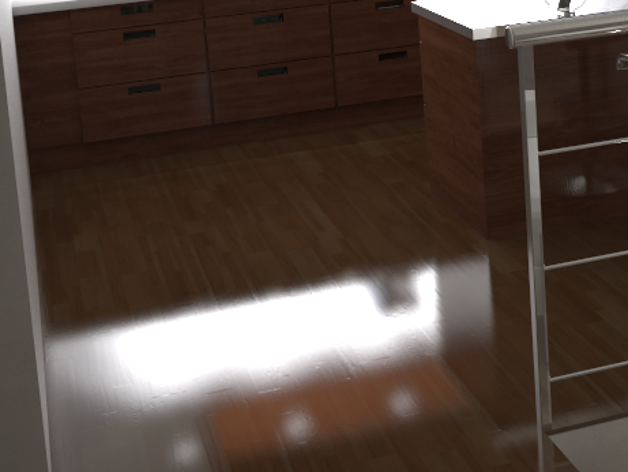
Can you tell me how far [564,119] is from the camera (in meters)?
4.37

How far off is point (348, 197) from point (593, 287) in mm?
1334

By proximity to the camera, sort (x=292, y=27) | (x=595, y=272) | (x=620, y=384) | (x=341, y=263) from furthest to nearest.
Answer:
1. (x=292, y=27)
2. (x=341, y=263)
3. (x=595, y=272)
4. (x=620, y=384)

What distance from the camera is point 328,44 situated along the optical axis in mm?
5814

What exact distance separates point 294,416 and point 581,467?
0.76 metres

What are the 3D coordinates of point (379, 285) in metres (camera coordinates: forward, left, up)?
(4.15, -0.22, -0.16)

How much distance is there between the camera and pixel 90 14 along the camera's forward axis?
18.0ft

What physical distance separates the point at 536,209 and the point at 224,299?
1.46m

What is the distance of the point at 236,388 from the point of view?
11.7ft

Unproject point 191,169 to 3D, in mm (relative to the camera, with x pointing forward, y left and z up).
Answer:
(5569, 559, 304)

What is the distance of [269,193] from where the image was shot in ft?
16.9

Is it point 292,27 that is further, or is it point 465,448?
point 292,27

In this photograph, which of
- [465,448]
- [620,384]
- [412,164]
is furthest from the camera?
[412,164]

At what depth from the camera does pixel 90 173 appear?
222 inches

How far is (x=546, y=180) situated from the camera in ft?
14.6

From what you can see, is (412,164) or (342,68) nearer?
(412,164)

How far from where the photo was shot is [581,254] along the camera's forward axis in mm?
4246

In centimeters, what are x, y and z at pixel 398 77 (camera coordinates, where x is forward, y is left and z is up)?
(596, -42, 78)

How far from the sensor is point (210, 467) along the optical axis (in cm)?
321

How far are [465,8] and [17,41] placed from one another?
2.15 m

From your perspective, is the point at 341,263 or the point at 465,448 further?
the point at 341,263

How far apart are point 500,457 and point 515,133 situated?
1542 mm

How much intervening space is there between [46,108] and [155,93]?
0.50 meters
